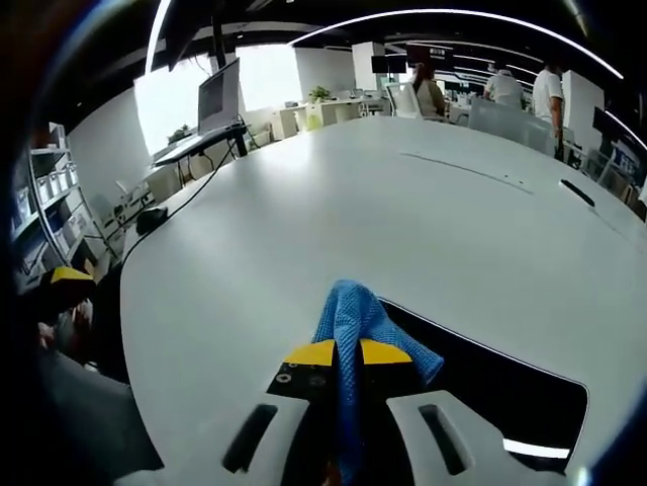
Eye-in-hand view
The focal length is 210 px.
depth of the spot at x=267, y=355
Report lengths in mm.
Roughly 131 mm.

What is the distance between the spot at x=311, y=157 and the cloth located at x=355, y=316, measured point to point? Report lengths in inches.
Around 16.7 in, point to point.

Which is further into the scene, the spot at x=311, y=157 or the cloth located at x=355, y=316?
That would be the spot at x=311, y=157.

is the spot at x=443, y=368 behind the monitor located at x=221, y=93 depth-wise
nope

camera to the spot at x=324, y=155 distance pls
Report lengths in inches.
Close to 17.9 in.

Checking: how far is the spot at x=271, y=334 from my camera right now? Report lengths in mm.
Looks like 144 mm.

